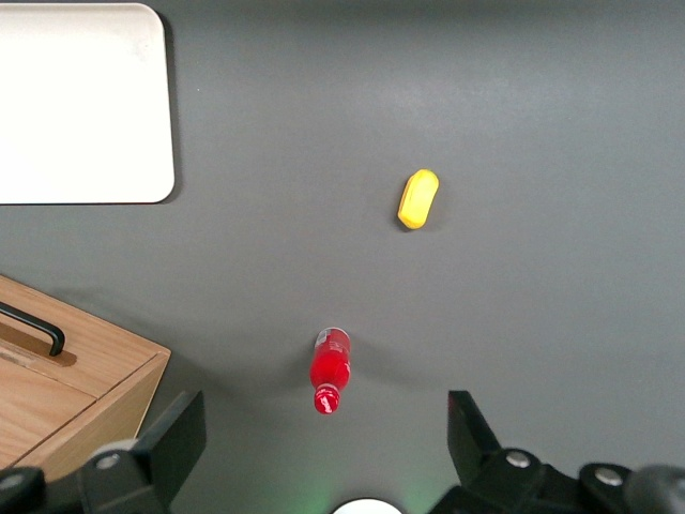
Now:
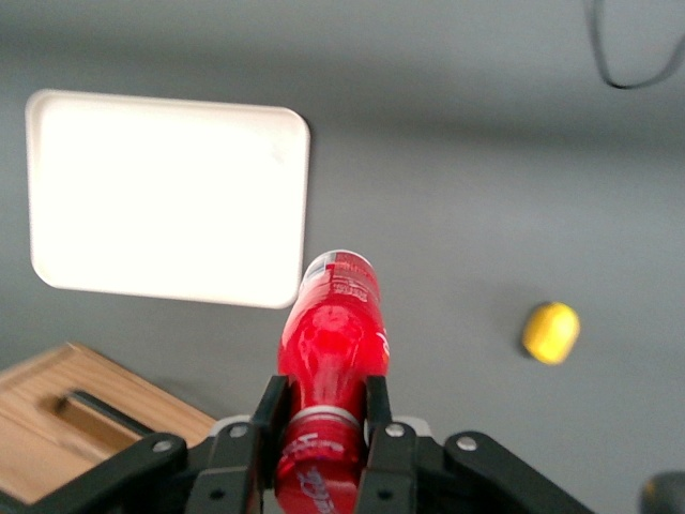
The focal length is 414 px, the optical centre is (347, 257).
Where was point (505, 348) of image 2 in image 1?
[383, 223]
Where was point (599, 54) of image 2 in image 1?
out of view
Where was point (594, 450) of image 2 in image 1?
[483, 317]
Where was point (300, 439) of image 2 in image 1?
moved
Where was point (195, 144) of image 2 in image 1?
[57, 49]
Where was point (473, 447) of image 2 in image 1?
on the gripper
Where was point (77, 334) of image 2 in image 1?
out of view
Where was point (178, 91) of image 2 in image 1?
out of view
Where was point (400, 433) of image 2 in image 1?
on the gripper
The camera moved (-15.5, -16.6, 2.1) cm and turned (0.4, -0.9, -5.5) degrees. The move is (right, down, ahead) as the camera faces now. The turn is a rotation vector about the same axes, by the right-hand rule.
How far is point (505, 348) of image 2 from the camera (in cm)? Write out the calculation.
In image 1: (383, 223)
Lens distortion: small
Corrected for the turn = (383, 223) rotated by (-0.4, 0.9, 5.5) degrees = (392, 230)
Shift in y = 230 - 348 = -118 px
Pixels from centre = 230 - 257 = -27 px
Depth = (focal length × move down - pixels from centre × move ahead) / shift = (414 × (-16.6) - (-27) × 2.1) / (-118) = (-6872.4 - (-56.7)) / (-118) = -6815.7 / (-118) = 57.8 cm
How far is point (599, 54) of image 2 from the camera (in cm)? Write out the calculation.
In image 1: out of view, so can't triangulate
Depth by eye ≈ 51.3 cm
